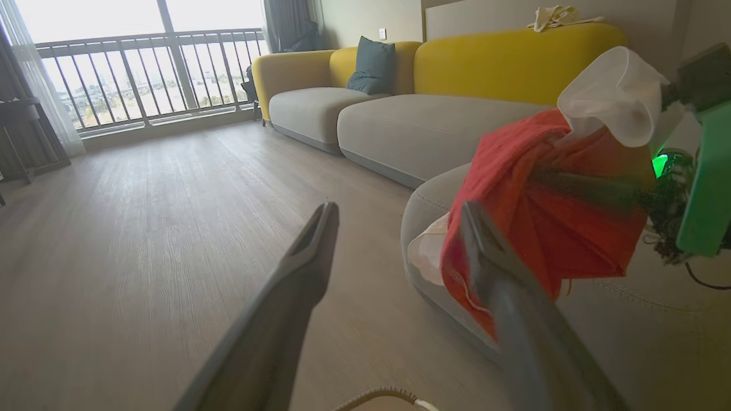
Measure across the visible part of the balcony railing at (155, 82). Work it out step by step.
Actual size ≈ 69.2 cm
Opposite edges: (151, 34), (159, 117)
Size in the image = √((159 − 151)² + (117 − 34)²) = 83 px
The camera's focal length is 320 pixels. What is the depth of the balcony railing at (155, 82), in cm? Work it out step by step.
Depth = focal length × actual size ÷ size in the image = 320 × 69.2 ÷ 83 = 266.8 cm
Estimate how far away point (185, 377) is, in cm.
62.6
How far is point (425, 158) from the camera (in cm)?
119.8
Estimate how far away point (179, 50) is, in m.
2.659
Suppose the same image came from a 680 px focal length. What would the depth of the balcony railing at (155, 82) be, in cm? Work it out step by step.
Depth = focal length × actual size ÷ size in the image = 680 × 69.2 ÷ 83 = 566.9 cm
